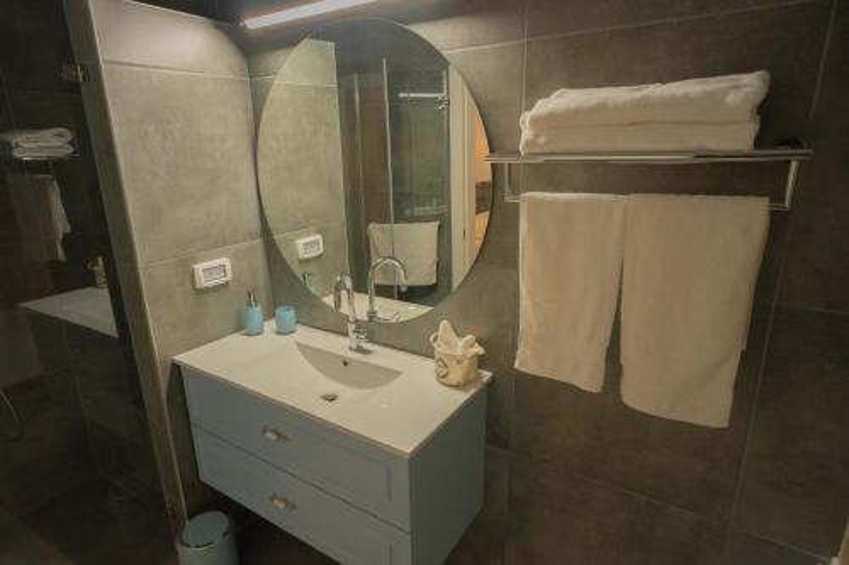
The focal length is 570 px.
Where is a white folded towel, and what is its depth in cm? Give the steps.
Position in the image: (656, 102)
Endpoints: (528, 112), (766, 92)
Apparent size = √((766 - 528)² + (112 - 92)²) = 239 px
Actual size ≈ 45.0 cm
Depth = focal length · actual size / apparent size = 570 · 45.0 / 239 = 107.3 cm
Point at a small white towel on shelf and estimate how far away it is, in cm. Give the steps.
Position in the image: (649, 117)
Endpoints: (520, 126), (759, 104)
Apparent size = √((759 - 520)² + (126 - 104)²) = 240 px
Actual size ≈ 46.2 cm
Depth = focal length · actual size / apparent size = 570 · 46.2 / 240 = 109.7 cm
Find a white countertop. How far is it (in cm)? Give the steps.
Position in the image: (357, 404)
Endpoints: (177, 357), (455, 411)
Apparent size = √((455 - 177)² + (411 - 357)²) = 283 px
Actual size ≈ 76.6 cm
Depth = focal length · actual size / apparent size = 570 · 76.6 / 283 = 154.3 cm
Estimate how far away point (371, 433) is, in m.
1.310
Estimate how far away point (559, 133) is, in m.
1.186
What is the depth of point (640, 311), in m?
1.185
